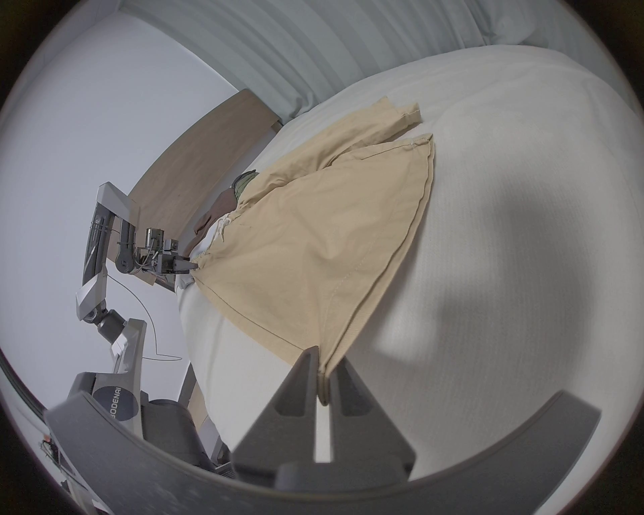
What's the z-distance of the spot at pixel (412,308) from the camera?
A. 21.2 centimeters B. 10.0 centimeters
Answer:
B.
What's the z-distance of the spot at pixel (319,175) from the camera?
A. 23.6 centimeters B. 14.5 centimeters
Answer:
A.
What's the z-distance of the spot at pixel (396,322) from the camera?
A. 5.2 centimeters B. 7.3 centimeters C. 14.5 centimeters D. 10.3 centimeters
Answer:
D.
What's the z-distance of the spot at pixel (408,302) from the camera?
A. 5.4 centimeters B. 2.9 centimeters C. 10.4 centimeters
Answer:
C.
What's the z-distance of the spot at pixel (353,255) from the camera?
A. 27.7 centimeters B. 56.7 centimeters C. 13.5 centimeters D. 6.6 centimeters
Answer:
C.
